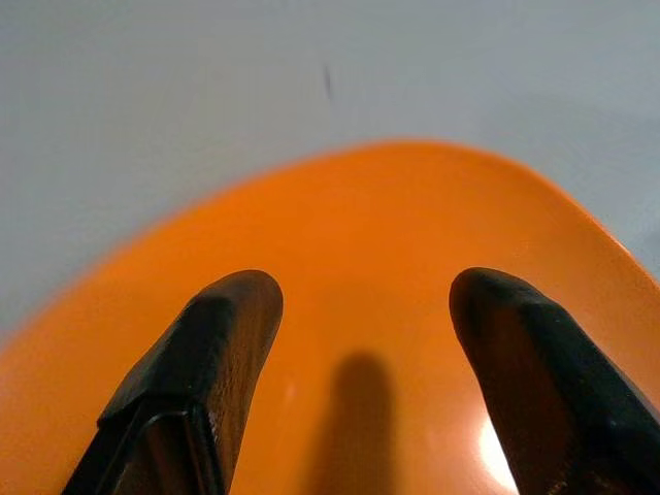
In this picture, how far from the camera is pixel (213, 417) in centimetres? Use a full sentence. The z-distance from the camera to pixel (213, 417) is 6.1 cm.
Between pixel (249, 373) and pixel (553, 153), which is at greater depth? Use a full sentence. Of pixel (249, 373) and pixel (553, 153), the camera is farther from pixel (553, 153).
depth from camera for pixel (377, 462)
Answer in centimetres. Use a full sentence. In this image, the depth of pixel (377, 462) is roughly 11.3 cm.
